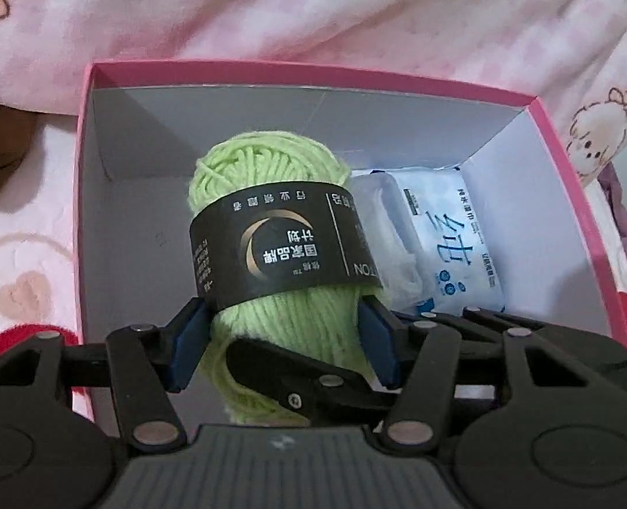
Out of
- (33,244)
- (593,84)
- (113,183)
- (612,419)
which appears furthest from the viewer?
(593,84)

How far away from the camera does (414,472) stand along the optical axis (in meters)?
0.06

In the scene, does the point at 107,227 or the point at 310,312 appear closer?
the point at 310,312

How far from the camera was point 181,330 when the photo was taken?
0.12m

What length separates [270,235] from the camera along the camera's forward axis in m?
0.15

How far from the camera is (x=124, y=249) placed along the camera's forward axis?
9.37 inches

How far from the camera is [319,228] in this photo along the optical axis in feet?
0.49

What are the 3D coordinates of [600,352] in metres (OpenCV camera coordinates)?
(0.121, 0.045, 0.151)

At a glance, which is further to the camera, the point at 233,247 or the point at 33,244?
the point at 33,244

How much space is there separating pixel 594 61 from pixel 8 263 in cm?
43.9

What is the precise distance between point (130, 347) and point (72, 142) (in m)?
0.21

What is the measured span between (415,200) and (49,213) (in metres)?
0.25

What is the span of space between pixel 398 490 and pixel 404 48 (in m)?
0.26

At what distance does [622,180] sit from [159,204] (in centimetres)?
98.0

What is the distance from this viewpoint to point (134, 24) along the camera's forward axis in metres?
0.17

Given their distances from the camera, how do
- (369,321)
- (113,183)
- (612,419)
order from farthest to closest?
(113,183), (369,321), (612,419)

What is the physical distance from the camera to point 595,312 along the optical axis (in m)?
0.24

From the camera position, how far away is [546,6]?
0.764 ft

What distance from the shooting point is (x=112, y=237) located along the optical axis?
23.7cm

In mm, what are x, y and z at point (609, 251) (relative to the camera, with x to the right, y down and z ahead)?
(333, 7, 402)

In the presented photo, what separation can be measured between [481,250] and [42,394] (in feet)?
1.01

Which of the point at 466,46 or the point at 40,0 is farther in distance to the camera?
the point at 466,46

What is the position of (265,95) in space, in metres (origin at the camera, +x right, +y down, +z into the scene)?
(-0.023, -0.079, 0.204)
